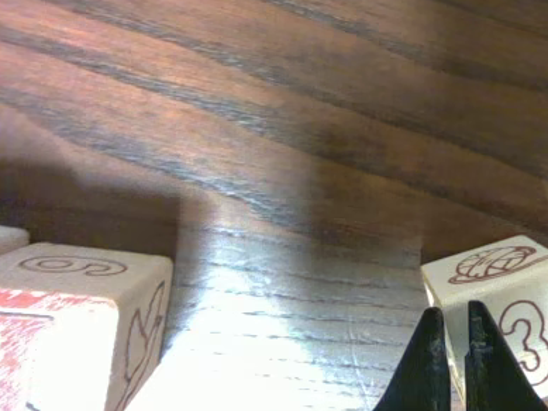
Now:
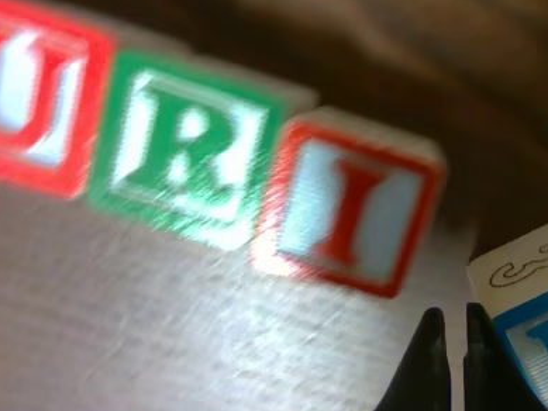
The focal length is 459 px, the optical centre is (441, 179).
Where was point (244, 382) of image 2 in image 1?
out of view
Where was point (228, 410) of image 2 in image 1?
out of view
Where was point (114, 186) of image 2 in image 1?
out of view
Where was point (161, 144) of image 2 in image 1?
out of view
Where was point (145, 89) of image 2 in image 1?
out of view
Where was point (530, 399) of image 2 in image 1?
on the gripper
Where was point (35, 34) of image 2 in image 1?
out of view
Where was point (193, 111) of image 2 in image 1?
out of view
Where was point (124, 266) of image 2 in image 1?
out of view
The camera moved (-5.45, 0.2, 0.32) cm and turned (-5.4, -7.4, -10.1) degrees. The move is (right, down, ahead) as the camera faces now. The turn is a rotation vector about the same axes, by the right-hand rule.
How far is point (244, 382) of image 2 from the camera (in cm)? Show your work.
Match in image 1: out of view, so can't triangulate
Depth by eye ≈ 12.4 cm
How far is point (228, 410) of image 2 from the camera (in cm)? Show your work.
Match in image 1: out of view, so can't triangulate
Depth by eye ≈ 12.5 cm
